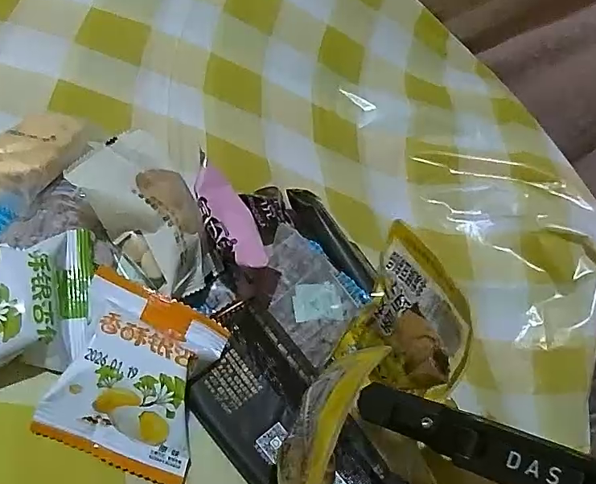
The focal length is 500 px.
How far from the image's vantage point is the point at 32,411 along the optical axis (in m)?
0.154

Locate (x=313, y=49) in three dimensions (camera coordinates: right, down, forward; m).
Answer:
(0.015, -0.205, 0.495)

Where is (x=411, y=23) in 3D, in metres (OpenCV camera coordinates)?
(0.136, -0.281, 0.570)

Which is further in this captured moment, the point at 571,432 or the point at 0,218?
the point at 571,432

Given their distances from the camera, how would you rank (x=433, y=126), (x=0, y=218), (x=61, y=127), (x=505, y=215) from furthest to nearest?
(x=433, y=126) → (x=505, y=215) → (x=61, y=127) → (x=0, y=218)

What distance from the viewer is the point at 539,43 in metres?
0.625

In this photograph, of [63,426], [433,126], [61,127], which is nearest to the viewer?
[63,426]

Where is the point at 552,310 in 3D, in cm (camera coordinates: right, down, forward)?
(25.1, 5.5, 44.1)

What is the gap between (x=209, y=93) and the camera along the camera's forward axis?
38.9 centimetres

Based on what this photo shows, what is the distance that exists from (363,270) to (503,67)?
52.4 centimetres

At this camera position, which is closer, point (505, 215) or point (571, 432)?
point (571, 432)

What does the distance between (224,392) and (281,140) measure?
267mm

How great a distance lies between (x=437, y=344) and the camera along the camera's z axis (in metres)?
0.200

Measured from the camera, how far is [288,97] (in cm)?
45.6

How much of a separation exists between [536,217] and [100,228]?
1.342 feet

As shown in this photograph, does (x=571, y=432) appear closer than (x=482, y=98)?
Yes

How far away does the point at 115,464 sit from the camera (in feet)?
0.518

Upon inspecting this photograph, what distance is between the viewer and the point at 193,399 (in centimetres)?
19.0

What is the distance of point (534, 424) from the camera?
410mm

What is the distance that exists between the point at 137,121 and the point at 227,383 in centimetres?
19.6

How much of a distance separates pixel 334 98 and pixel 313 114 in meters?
0.048

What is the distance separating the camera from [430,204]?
49.3cm

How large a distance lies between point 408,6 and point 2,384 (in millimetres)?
591
